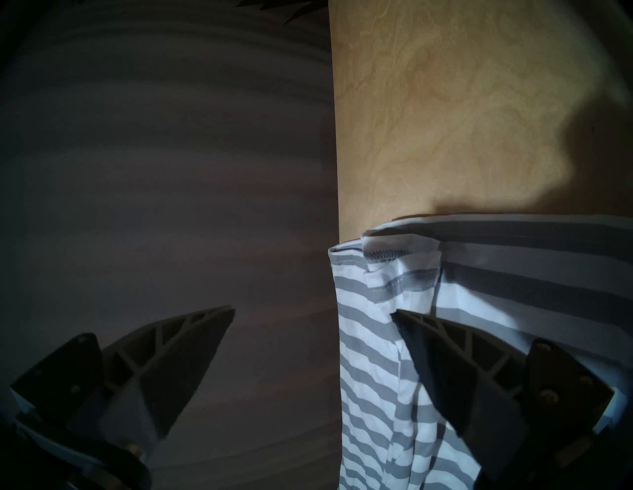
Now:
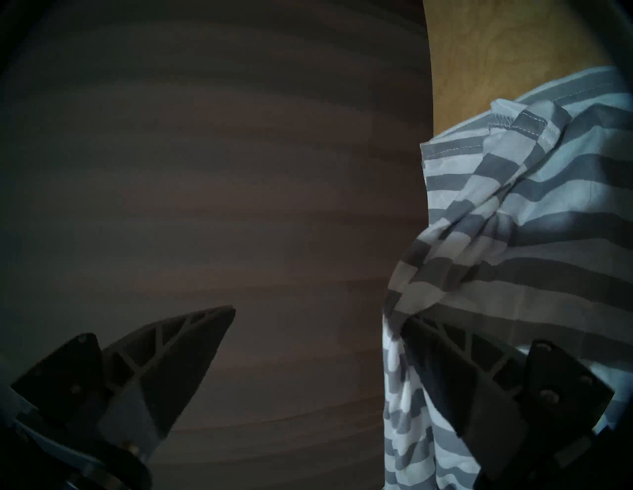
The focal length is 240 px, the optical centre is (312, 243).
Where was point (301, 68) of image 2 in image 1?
[251, 122]
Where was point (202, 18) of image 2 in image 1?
[151, 77]
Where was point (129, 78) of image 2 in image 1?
[86, 143]
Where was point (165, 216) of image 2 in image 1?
[129, 274]
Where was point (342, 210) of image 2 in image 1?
[298, 251]
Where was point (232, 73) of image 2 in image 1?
[184, 133]
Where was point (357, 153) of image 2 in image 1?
[309, 197]
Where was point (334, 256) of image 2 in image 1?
[293, 294]
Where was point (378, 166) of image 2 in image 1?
[329, 206]
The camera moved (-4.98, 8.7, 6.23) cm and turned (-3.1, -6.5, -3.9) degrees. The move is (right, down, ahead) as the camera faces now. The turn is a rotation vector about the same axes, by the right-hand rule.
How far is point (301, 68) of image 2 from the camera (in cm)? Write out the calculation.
In image 1: (251, 122)
Lens distortion: too large to triangulate
Depth ≈ 64.7 cm
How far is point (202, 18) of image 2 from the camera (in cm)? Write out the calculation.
In image 1: (151, 77)
Lens distortion: too large to triangulate
Depth ≈ 52.7 cm
